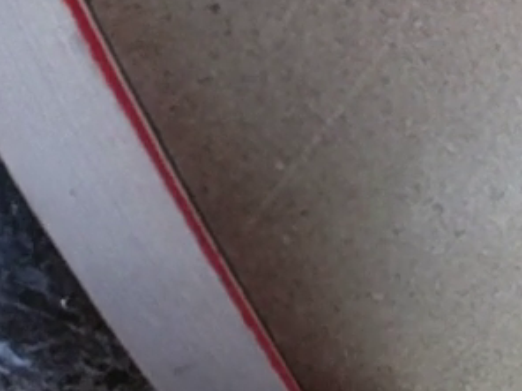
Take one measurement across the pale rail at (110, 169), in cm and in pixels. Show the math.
Real size ≈ 1.7 cm
Opposite edges: (33, 211), (159, 144)
Size in pixels = √((159 - 33)² + (211 - 144)²) = 143 px
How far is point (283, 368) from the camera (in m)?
0.082
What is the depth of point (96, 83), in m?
0.065
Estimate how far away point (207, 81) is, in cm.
7.5
